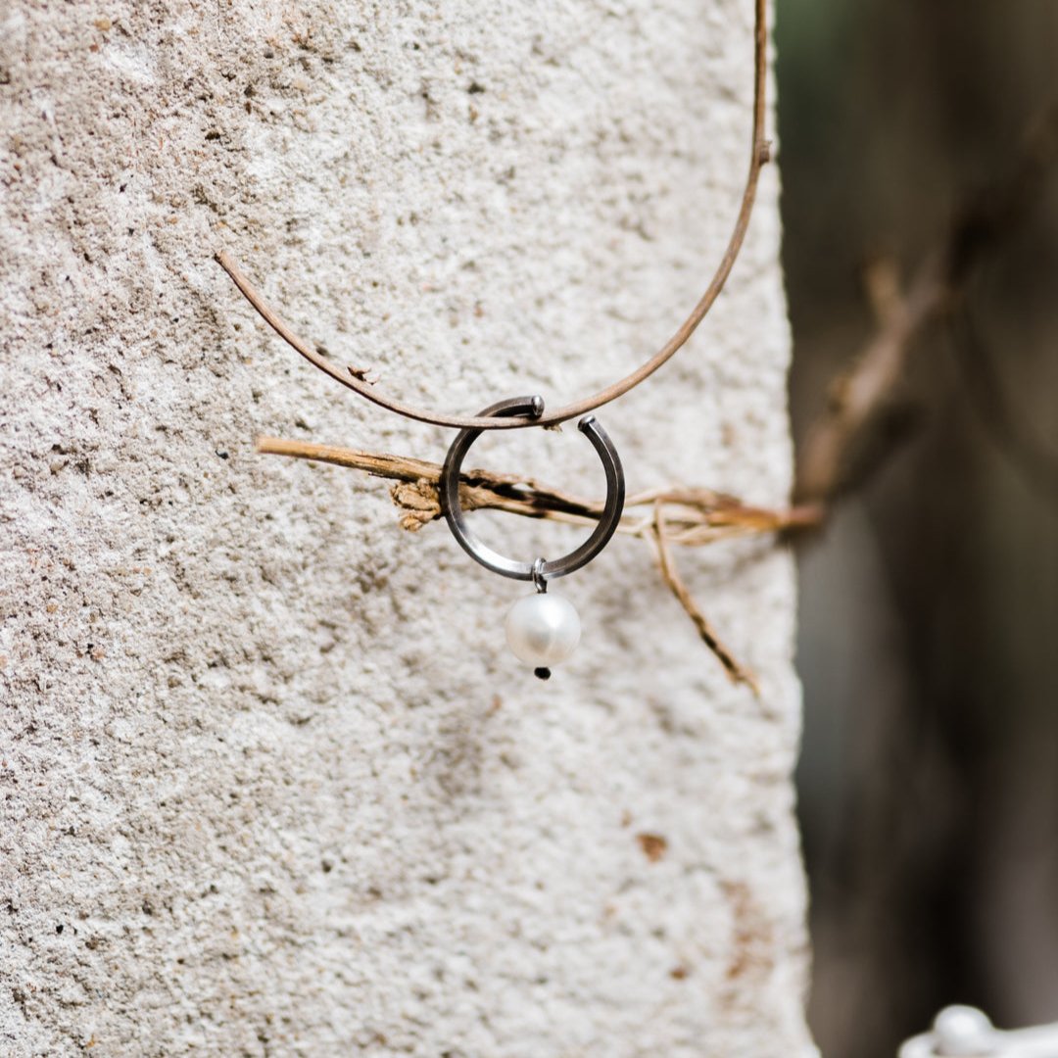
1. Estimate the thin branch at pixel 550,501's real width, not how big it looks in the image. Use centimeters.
About 0.3cm.
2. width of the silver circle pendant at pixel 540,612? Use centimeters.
About 1.7cm, judging by the image.
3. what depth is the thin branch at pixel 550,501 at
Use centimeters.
I'd estimate 16.8cm.
